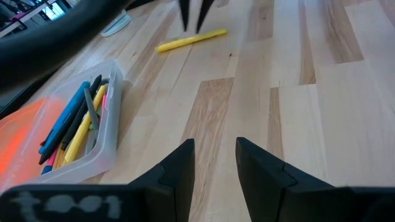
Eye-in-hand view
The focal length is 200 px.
What is the depth value of the yellow pen located at (190,41)?
about 35.5 cm
Find the distance between the spot at pixel (385,175) and the camera.
about 13.1 cm
Estimate the camera's range to the spot at pixel (91,86).
about 33.3 cm
Depth estimate for the spot at pixel (83,151), please.
about 26.6 cm
What's the z-distance of the spot at pixel (318,53) from the camera?
about 22.4 cm
Is it more than 20 cm from the camera to the spot at pixel (34,91)?
yes
The spot at pixel (99,160) — depth?
about 20.9 cm
